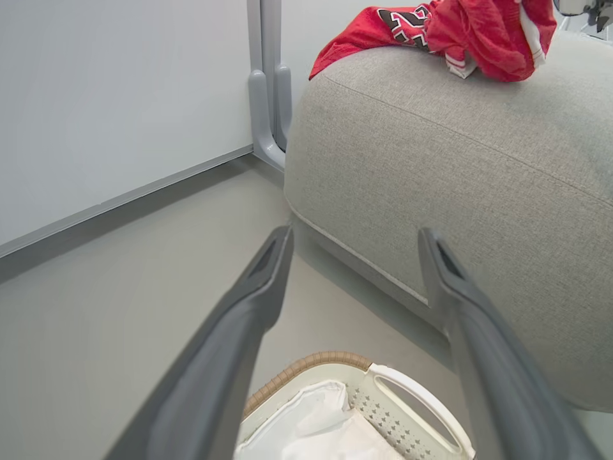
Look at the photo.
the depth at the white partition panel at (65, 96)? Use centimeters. 47.0 cm
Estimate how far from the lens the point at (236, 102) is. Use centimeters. 67.3 cm
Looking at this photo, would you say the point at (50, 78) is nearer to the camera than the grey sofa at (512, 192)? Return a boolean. false
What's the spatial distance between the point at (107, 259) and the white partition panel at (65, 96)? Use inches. 10.5 in
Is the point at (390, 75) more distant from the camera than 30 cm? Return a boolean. true
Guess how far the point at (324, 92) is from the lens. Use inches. 16.2 in
